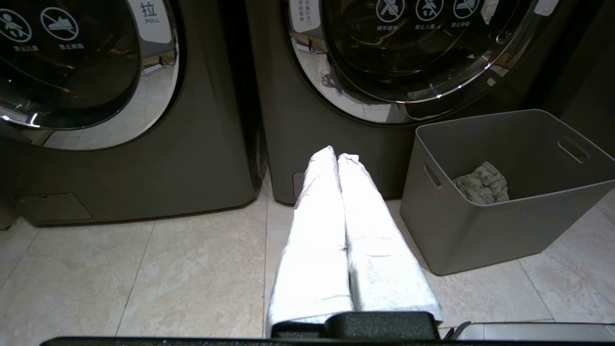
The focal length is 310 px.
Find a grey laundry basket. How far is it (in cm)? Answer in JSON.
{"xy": [471, 236], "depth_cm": 65.2}
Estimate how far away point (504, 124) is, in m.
0.790
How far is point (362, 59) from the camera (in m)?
0.643
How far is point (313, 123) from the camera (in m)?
0.741
